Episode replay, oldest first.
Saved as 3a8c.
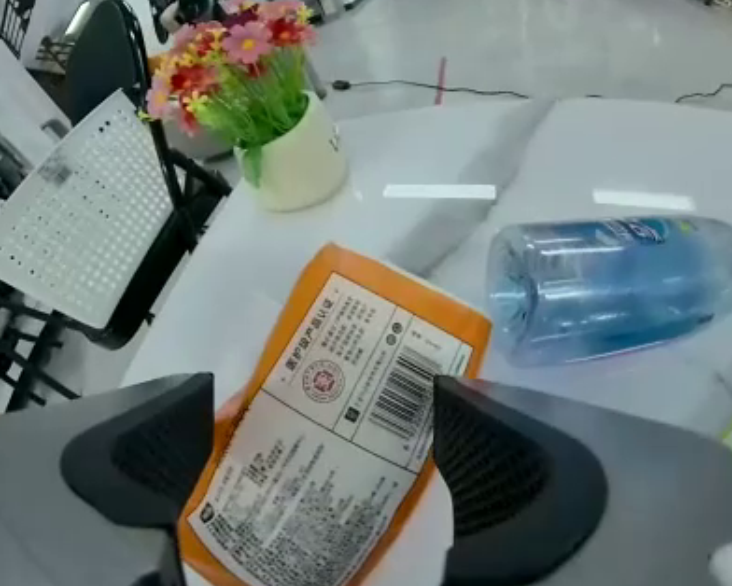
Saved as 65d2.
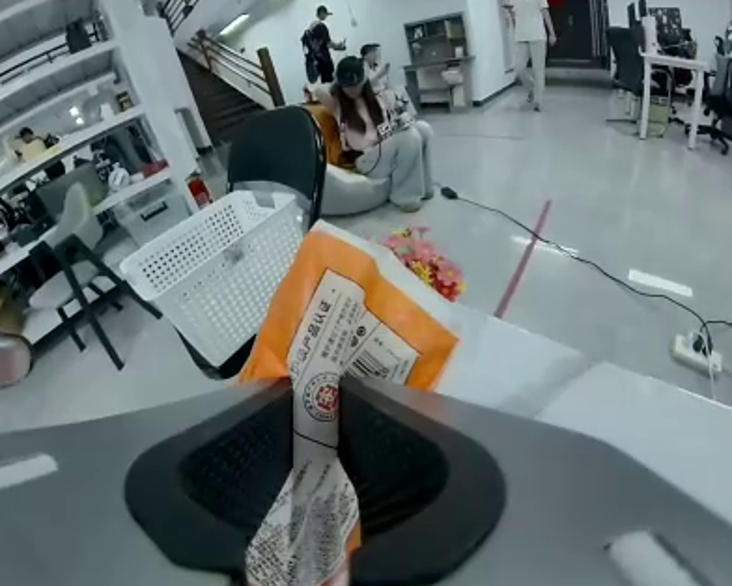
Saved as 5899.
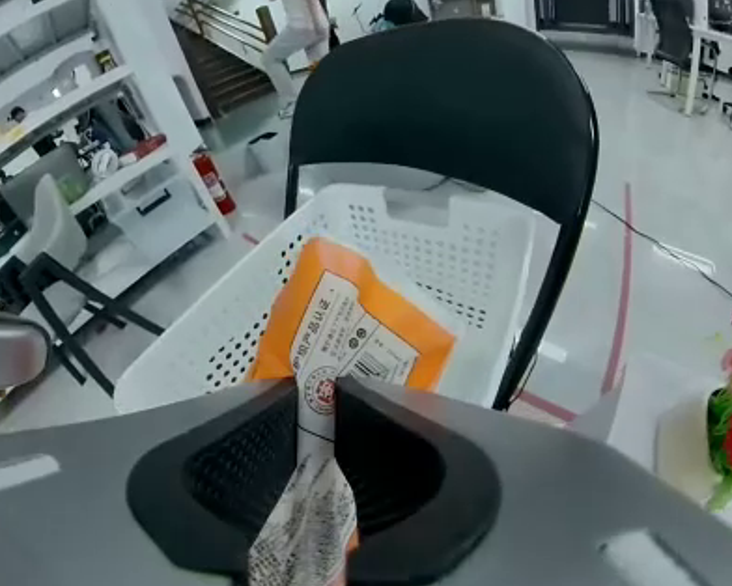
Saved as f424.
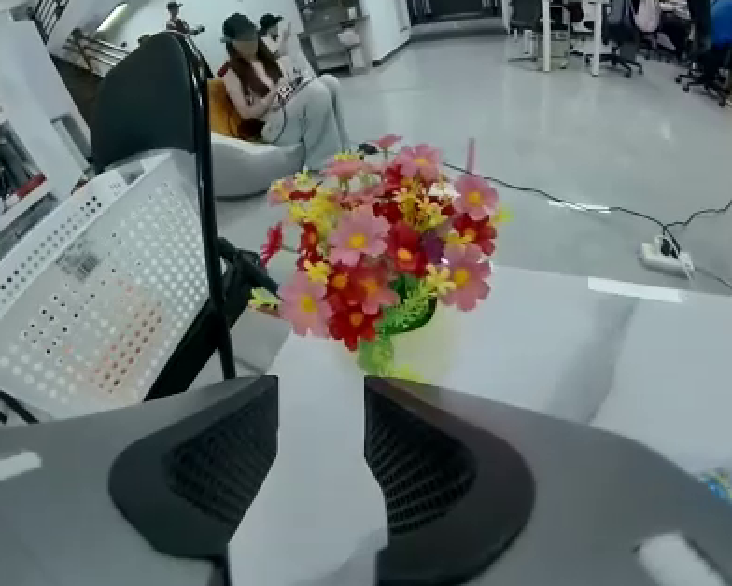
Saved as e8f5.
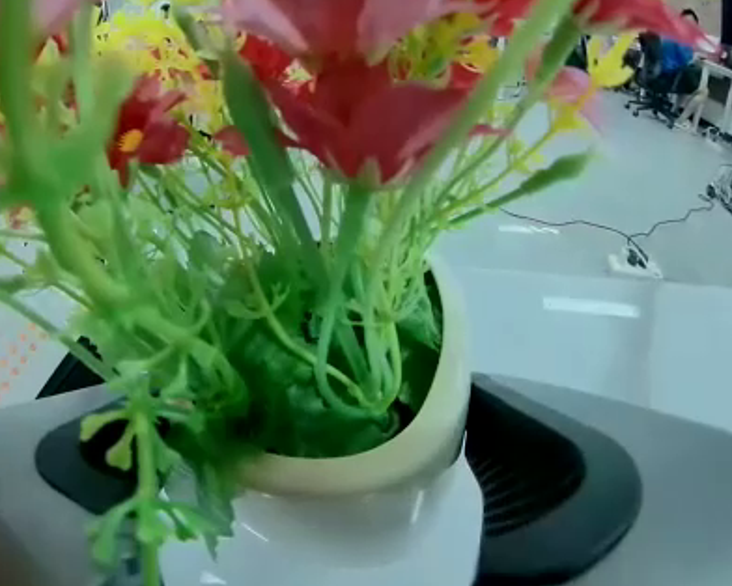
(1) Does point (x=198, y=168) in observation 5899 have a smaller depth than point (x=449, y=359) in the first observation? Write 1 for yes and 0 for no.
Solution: 0
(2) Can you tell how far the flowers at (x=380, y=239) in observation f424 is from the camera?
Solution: 12.5cm
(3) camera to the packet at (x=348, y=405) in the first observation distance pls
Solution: 10.6cm
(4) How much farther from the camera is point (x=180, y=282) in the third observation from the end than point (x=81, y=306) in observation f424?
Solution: 107.5cm
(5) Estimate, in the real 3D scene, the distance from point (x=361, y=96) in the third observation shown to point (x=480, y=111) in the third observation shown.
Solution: 16.7cm
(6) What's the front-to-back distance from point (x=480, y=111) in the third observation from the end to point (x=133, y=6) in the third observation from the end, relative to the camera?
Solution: 40.1cm
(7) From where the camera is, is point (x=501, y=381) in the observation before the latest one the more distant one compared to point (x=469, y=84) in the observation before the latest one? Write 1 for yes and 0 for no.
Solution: 0
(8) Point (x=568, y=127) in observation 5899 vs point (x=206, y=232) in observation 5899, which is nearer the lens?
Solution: Point (x=568, y=127) in observation 5899
